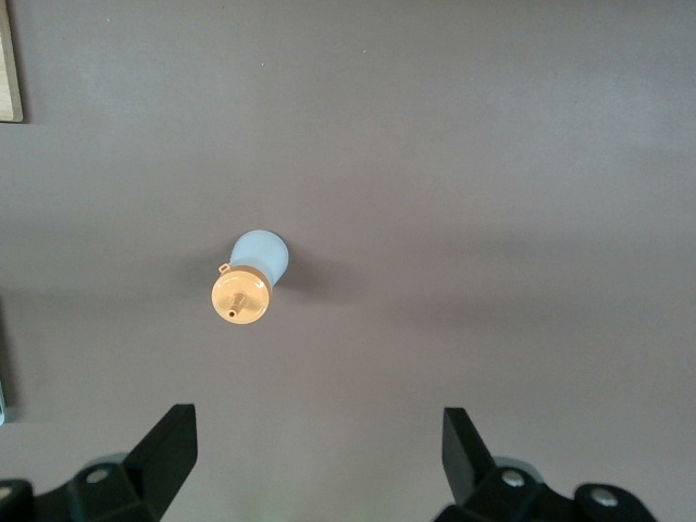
Which way, and how far, should the hand shift sideways to be centered on the bottle seen at column 248, row 284 in centimeters? -> That's 8.1 centimetres to the left.
What's the vertical misalignment between the gripper heading and the bottle seen at column 248, row 284, seen in the wrist cam in centimeters? -> Looks like 1.4 centimetres up.
How far should I advance the hand so its fingertips are level with the bottle seen at column 248, row 284 in centimeters? -> Approx. 22.7 centimetres.
